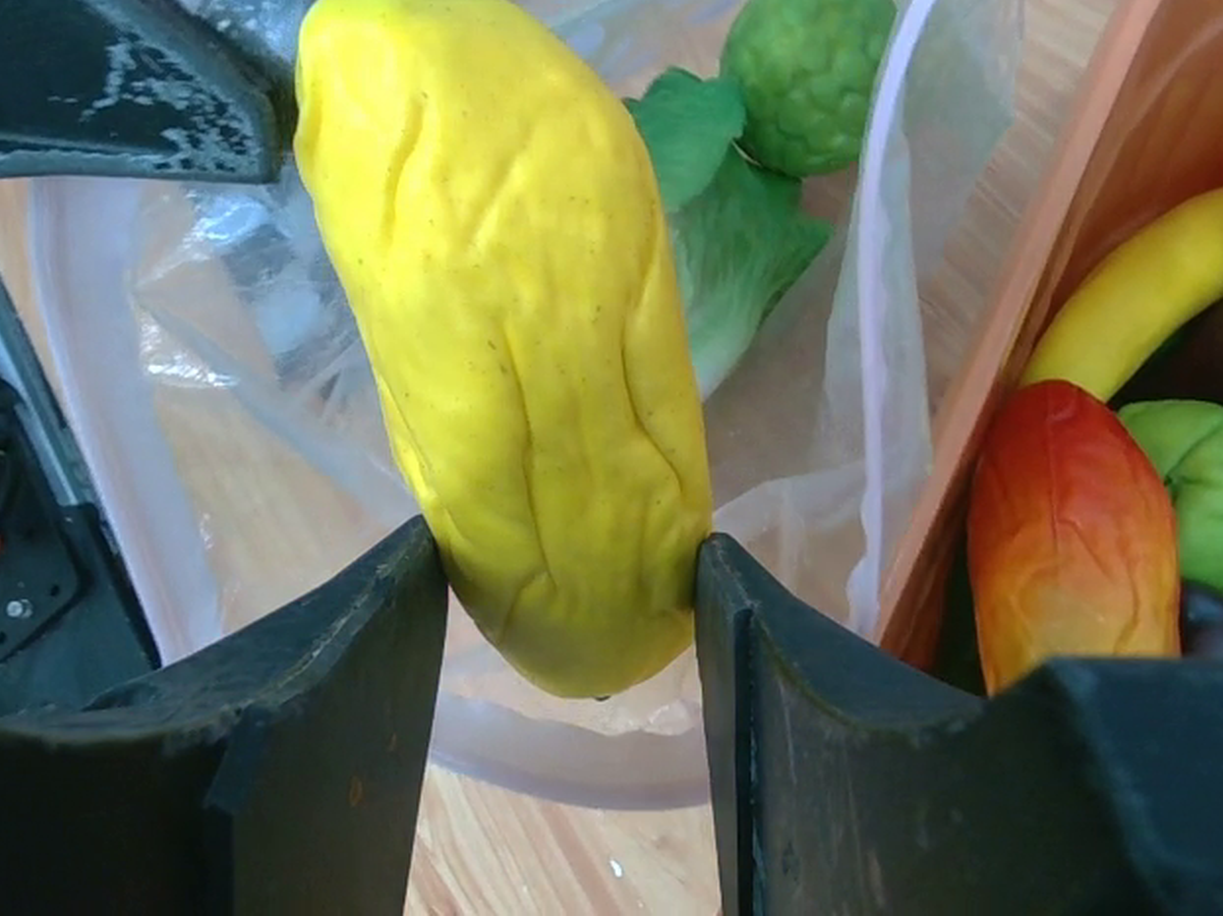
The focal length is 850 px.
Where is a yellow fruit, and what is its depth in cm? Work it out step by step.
Pixel: (518, 346)
Edge pixels: (373, 372), (676, 272)
Size in the image = sqrt((676 - 373)^2 + (372 - 272)^2) = 319 px
Physical size ≈ 4.6 cm
Distance = focal length * physical size / size in the image = 850 * 4.6 / 319 = 12.3 cm
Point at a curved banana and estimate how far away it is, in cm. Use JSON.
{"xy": [1157, 289], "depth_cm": 26.3}
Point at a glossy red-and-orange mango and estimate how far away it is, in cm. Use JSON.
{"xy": [1070, 523], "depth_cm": 20.2}
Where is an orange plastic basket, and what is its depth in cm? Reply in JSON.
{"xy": [1139, 170], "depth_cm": 26.7}
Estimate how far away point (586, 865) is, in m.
0.339
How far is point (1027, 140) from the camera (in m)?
0.357
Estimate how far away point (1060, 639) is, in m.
0.191
